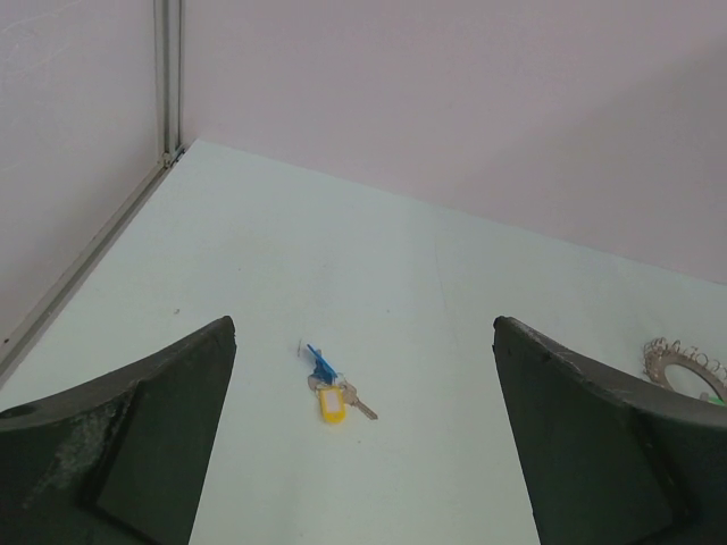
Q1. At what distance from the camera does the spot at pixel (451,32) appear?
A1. 62.7 centimetres

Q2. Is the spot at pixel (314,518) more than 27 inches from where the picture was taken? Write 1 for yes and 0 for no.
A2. 0

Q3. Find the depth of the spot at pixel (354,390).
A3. 48.5 centimetres

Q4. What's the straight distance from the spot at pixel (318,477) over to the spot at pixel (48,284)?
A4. 38.5 centimetres

